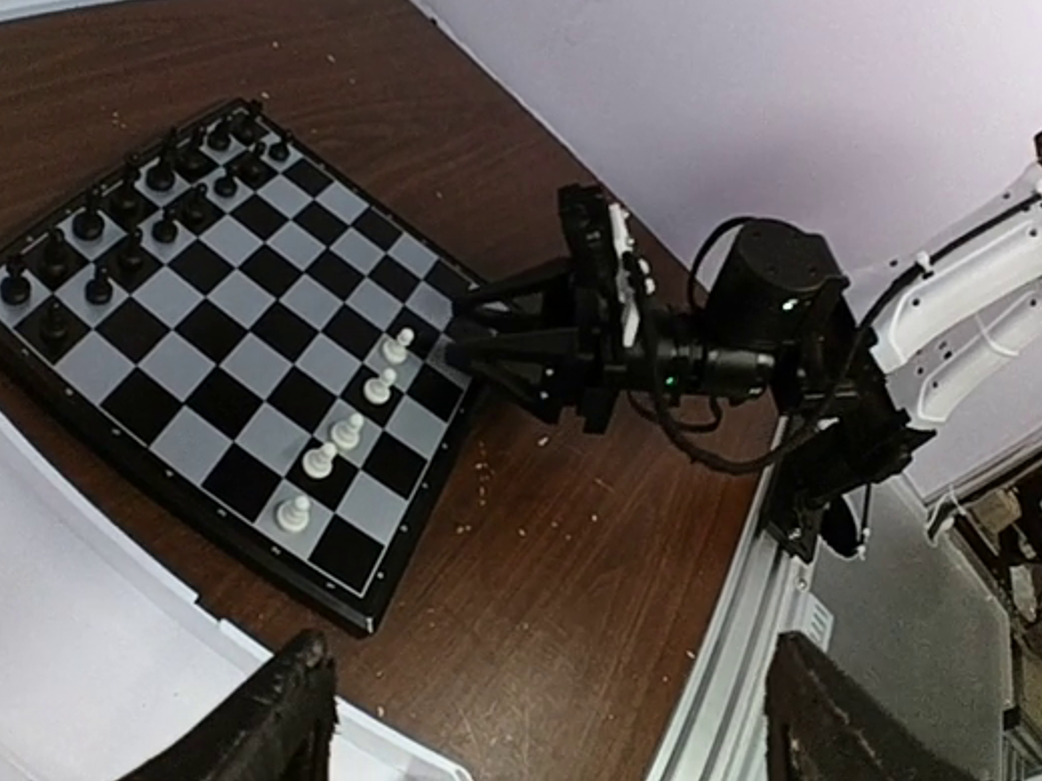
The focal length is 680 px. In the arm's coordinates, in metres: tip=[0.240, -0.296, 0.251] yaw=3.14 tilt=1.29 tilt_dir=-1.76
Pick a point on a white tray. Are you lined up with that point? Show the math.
White tray: at (57, 657)
Where the gripper would land if it went straight down: (252, 771)
Offset right in the picture ≈ -0.095 m
Offset up in the picture ≈ 0.021 m
Picture right, in the arm's axes = (cos(yaw), sin(yaw)) = (cos(3.14), sin(3.14)) = (-1.000, 0.002)
Picture up, in the arm's axes = (-sin(yaw), cos(yaw)) = (-0.002, -1.000)
Move = offset right × picture right + offset up × picture up = -0.095 × (-1.000, 0.002) + 0.021 × (-0.002, -1.000) = (0.095, -0.021) m
Target = tip + move = (0.240, -0.296) + (0.095, -0.021) = (0.335, -0.317) m
Distance to move = √(0.095² + (-0.021)²) = 0.097 m
Lined up (within 0.02 m)? 0.097 ≥ 0.02, so no
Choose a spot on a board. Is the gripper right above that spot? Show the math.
Board: at (231, 346)
Where the gripper would land if it went straight down: (252, 771)
Offset right in the picture ≈ -0.068 m
Offset up in the picture ≈ 0.207 m
Picture right, in the arm's axes = (cos(yaw), sin(yaw)) = (cos(3.14), sin(3.14)) = (-1.000, 0.002)
Picture up, in the arm's axes = (-sin(yaw), cos(yaw)) = (-0.002, -1.000)
Move = offset right × picture right + offset up × picture up = -0.068 × (-1.000, 0.002) + 0.207 × (-0.002, -1.000) = (0.068, -0.207) m
Target = tip + move = (0.240, -0.296) + (0.068, -0.207) = (0.308, -0.503) m
Distance to move = √(0.068² + (-0.207)²) = 0.218 m
Lined up (within 0.02 m)? 0.218 ≥ 0.02, so no
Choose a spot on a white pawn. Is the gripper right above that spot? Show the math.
White pawn: at (378, 386)
Where the gripper would land if it went straight down: (252, 771)
Offset right in the picture ≈ 0.019 m
Offset up in the picture ≈ 0.219 m
Picture right, in the arm's axes = (cos(yaw), sin(yaw)) = (cos(3.14), sin(3.14)) = (-1.000, 0.002)
Picture up, in the arm's axes = (-sin(yaw), cos(yaw)) = (-0.002, -1.000)
Move = offset right × picture right + offset up × picture up = 0.019 × (-1.000, 0.002) + 0.219 × (-0.002, -1.000) = (-0.019, -0.219) m
Target = tip + move = (0.240, -0.296) + (-0.019, -0.219) = (0.221, -0.515) m
Distance to move = √((-0.019)² + (-0.219)²) = 0.220 m
Lined up (within 0.02 m)? 0.220 ≥ 0.02, so no
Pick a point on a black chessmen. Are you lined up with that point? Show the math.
Black chessmen: at (13, 290)
Where the gripper would land if it went straight down: (252, 771)
Offset right in the picture ≈ -0.189 m
Offset up in the picture ≈ 0.173 m
Picture right, in the arm's axes = (cos(yaw), sin(yaw)) = (cos(3.14), sin(3.14)) = (-1.000, 0.002)
Picture up, in the arm's axes = (-sin(yaw), cos(yaw)) = (-0.002, -1.000)
Move = offset right × picture right + offset up × picture up = -0.189 × (-1.000, 0.002) + 0.173 × (-0.002, -1.000) = (0.189, -0.173) m
Target = tip + move = (0.240, -0.296) + (0.189, -0.173) = (0.429, -0.469) m
Distance to move = √(0.189² + (-0.173)²) = 0.256 m
Lined up (within 0.02 m)? 0.256 ≥ 0.02, so no
